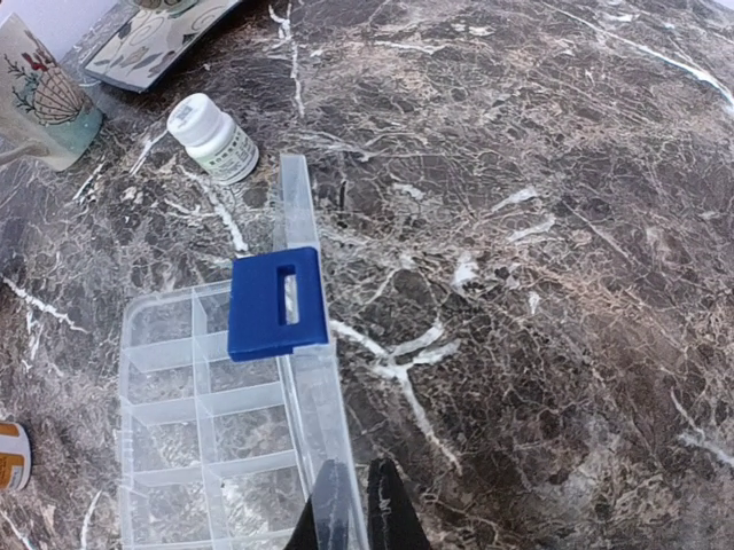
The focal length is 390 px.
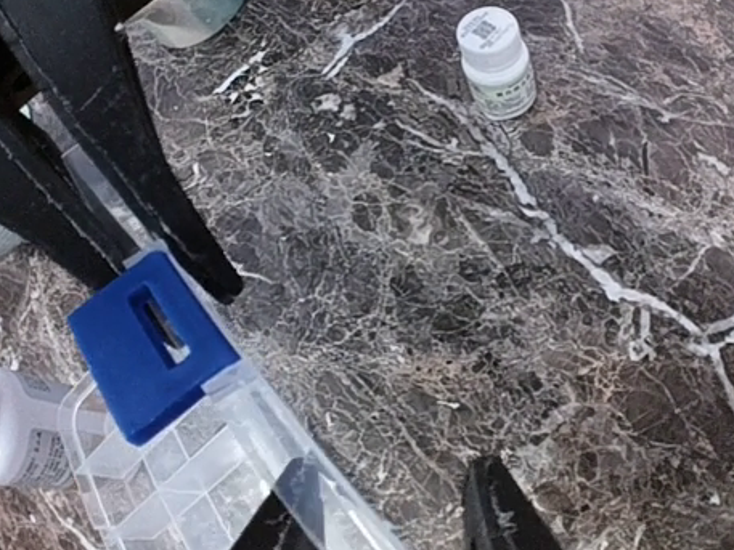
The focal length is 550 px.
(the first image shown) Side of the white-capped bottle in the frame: left.
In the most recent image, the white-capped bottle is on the right.
